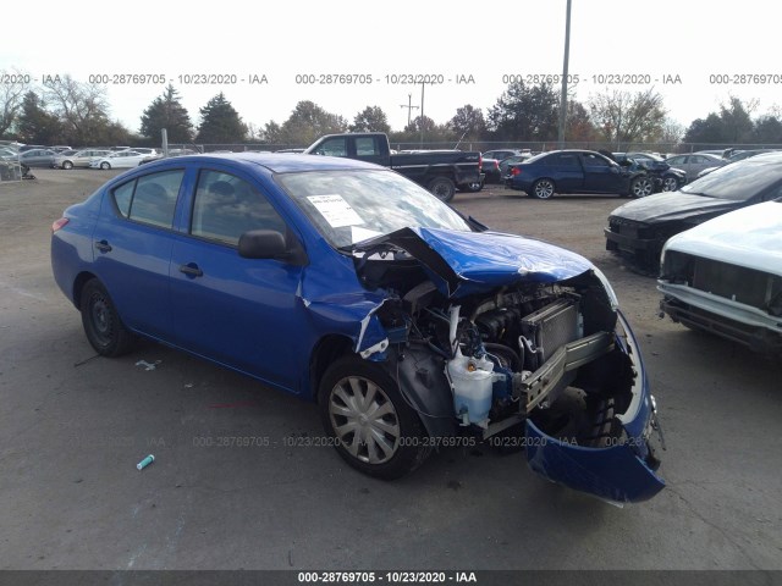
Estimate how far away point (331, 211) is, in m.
3.675
